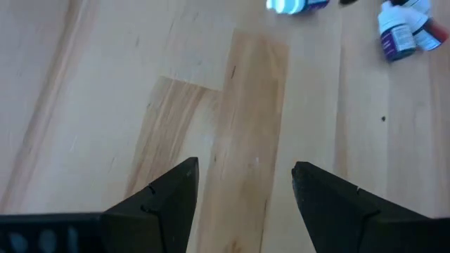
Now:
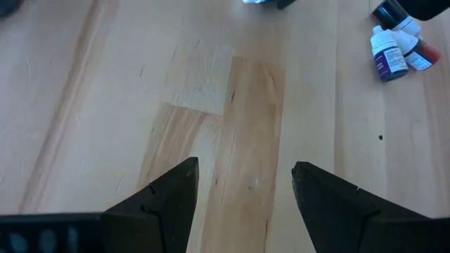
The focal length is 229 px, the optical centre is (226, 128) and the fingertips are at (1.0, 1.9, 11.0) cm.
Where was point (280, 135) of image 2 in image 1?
[282, 112]
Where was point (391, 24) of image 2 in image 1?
[401, 1]
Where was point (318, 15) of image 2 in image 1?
out of view
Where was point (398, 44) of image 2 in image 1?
[407, 21]
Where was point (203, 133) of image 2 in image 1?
[202, 109]
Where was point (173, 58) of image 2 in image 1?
[171, 29]
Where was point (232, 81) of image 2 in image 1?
[233, 55]
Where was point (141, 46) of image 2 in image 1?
[137, 15]
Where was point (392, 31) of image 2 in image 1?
[402, 7]
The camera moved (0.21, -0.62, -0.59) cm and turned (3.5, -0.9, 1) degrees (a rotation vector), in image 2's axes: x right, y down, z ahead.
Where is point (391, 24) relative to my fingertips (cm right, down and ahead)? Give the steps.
Match in image 1: (401, 1)
Lens distortion: small
Without the rotation = (401, 1) rotated by (-3.5, 0.9, -1) degrees = (399, 14)
Parallax in y = 14 - 24 = -10 px
Pixels from centre = 14 - 128 = -114 px
Depth = (focal length * move down - pixels from centre * move ahead) / parallax = (229 * (-0.62) - (-114) * (-0.59)) / (-10) = (-141.98 - 67.26) / (-10) = -209.24 / (-10) = 20.9 cm
Right of the camera ≈ 15.3 cm
Down from the camera ≈ -9.7 cm
From the fingertips = (right, down, depth) - fingertips = (15.3, -9.7, 20.9) - (1.0, 1.9, 11.0) = (14.3, -11.6, 9.9) cm
Between the fingers? no
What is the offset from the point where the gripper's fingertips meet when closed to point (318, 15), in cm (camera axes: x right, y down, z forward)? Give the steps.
Match in image 1: out of view, so can't triangulate
Estimated depth ≈ 19.8 cm
Right of the camera ≈ 8.0 cm
Down from the camera ≈ -10.0 cm
From the fingertips = (right, down, depth) - fingertips = (8.0, -10.0, 19.8) - (1.0, 1.9, 11.0) = (7.0, -11.9, 8.8) cm
Between the fingers? no
